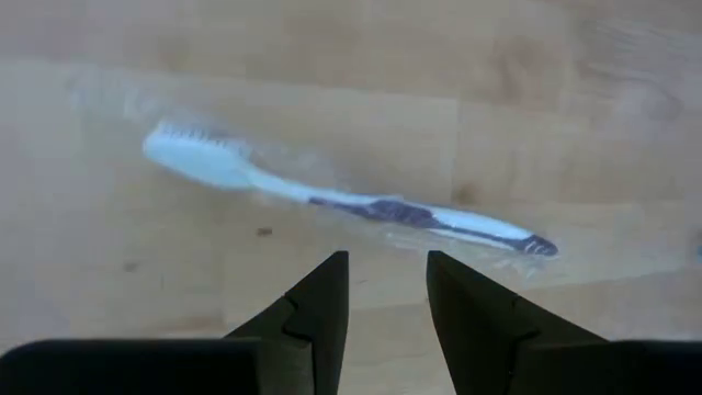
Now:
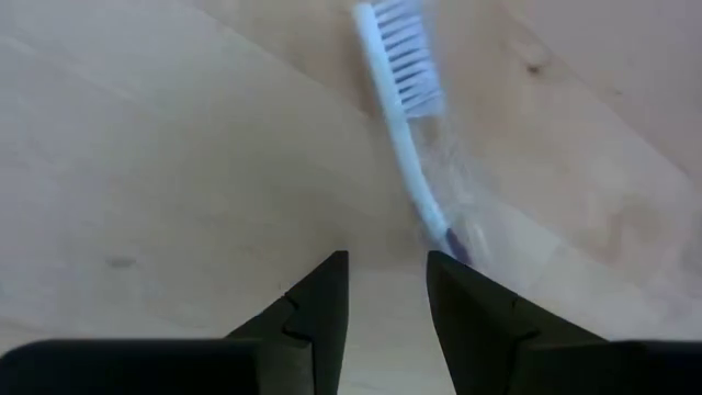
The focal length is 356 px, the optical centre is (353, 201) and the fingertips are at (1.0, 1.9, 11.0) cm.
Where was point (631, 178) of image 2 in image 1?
[499, 21]
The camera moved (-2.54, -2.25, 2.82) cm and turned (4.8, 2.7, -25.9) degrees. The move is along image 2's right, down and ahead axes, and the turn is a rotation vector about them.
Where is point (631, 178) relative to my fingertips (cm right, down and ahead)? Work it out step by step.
Match in image 1: (499, 21)
Lens distortion: small
Without the rotation = (499, 21) rotated by (-4.8, -2.7, 25.9) degrees = (530, 132)
Shift in x = 530 - 631 = -101 px
Pixels from centre = 530 - 353 = 177 px
Depth = (focal length * move right - pixels from centre * move ahead) / shift = (356 * (-2.54) - 177 * 2.82) / (-101) = (-904.24 - 499.14) / (-101) = -1403.38 / (-101) = 13.9 cm
Right of the camera = (x - centre x) * depth / focal length = (631 - 353) * 13.9 / 356 = 10.9 cm
Down from the camera = (y - centre y) * depth / focal length = (178 - 201) * 13.9 / 356 = -0.9 cm
From the fingertips = (right, down, depth) - fingertips = (10.9, -0.9, 13.9) - (1.0, 1.9, 11.0) = (9.9, -2.8, 2.9) cm
Is that point where the fingertips would close? no
